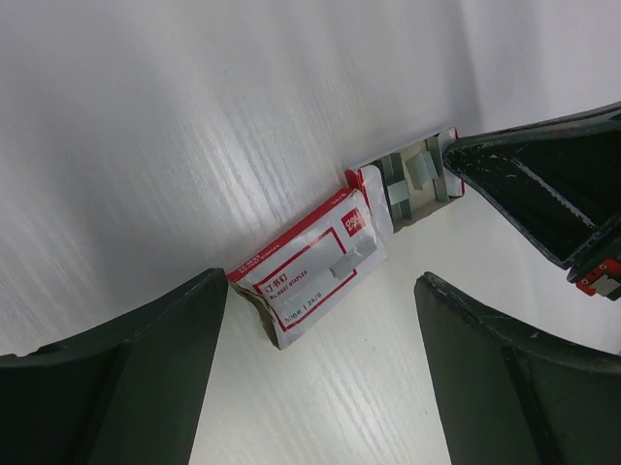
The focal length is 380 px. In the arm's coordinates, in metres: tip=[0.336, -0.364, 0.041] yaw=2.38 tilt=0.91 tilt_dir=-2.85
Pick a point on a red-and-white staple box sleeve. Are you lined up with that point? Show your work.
Red-and-white staple box sleeve: pixel (315, 266)
Where the gripper would land if lowered straight down: (302, 275)
Error right in the image: about 0.006 m
Error up in the image: about 0.003 m
Image right, in the arm's axes = (cos(yaw), sin(yaw)) = (cos(2.38), sin(2.38)) = (-0.724, 0.690)
Image up, in the arm's axes = (-sin(yaw), cos(yaw)) = (-0.690, -0.724)
Move = error right * image right + error up * image up = 0.006 * (-0.724, 0.690) + 0.003 * (-0.690, -0.724) = (-0.006, 0.002) m
New position = tip + move = (0.336, -0.364) + (-0.006, 0.002) = (0.330, -0.362) m
Length of the move = sqrt((-0.006)^2 + 0.002^2) = 0.006 m
Lined up (within 0.02 m)? 0.006 < 0.02, so yes
